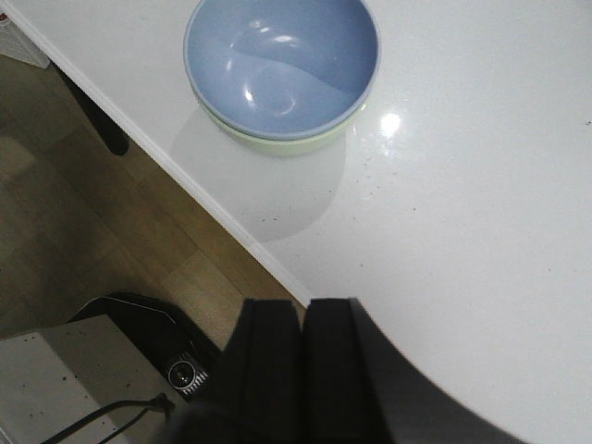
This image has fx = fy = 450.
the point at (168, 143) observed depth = 37 cm
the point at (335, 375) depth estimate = 9 cm
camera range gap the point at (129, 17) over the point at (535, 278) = 8 cm
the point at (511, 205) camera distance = 35 cm
